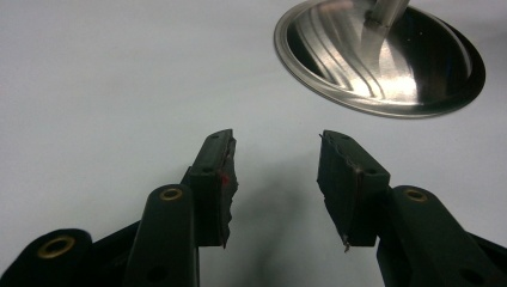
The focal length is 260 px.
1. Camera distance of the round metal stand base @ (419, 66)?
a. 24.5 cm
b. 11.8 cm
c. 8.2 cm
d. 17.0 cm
d
